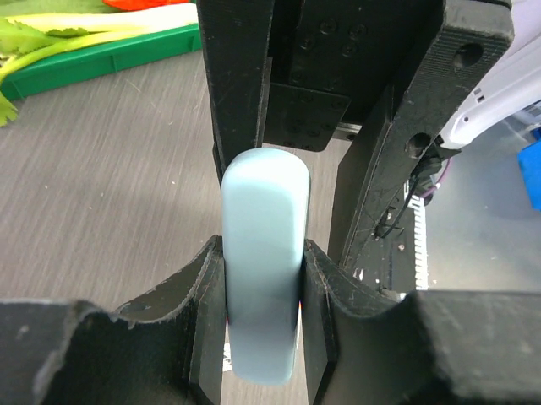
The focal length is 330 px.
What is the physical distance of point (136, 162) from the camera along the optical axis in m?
0.454

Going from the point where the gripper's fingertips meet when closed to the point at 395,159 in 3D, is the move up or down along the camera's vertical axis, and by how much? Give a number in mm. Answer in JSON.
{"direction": "up", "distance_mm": 35}

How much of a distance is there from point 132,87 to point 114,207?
7.52 inches

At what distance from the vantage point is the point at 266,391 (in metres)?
0.406

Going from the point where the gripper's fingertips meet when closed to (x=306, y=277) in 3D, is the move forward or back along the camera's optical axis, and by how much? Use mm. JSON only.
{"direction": "back", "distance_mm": 36}

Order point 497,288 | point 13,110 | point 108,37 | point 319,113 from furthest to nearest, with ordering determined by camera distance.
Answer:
1. point 497,288
2. point 108,37
3. point 13,110
4. point 319,113

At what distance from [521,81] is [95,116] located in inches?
20.49

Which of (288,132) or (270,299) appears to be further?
(288,132)

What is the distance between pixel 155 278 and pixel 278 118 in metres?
0.321

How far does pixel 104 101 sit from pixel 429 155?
0.462 meters

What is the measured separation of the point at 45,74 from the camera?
415mm

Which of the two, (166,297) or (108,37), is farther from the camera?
(108,37)

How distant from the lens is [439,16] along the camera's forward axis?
3.67 inches

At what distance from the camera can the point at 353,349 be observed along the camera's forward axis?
0.053 metres

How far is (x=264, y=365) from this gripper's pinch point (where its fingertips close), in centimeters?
5.1

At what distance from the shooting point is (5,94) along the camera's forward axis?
0.405 metres

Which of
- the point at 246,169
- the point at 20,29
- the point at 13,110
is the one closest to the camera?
the point at 246,169

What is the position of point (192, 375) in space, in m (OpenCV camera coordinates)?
(-0.017, 0.037, 0.072)

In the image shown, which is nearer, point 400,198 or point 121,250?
point 121,250

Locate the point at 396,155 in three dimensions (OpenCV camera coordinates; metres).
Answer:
(0.046, -0.018, 0.122)

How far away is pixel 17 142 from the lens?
1.363 ft

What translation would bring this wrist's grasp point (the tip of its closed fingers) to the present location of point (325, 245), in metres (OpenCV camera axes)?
(0.084, 0.043, 0.351)

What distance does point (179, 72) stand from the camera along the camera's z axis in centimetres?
52.5

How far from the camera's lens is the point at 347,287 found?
0.288ft

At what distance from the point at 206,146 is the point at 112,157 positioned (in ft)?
0.429

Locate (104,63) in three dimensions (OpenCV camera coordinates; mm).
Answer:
(-231, -195, 456)

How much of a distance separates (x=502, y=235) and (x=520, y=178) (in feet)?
0.524
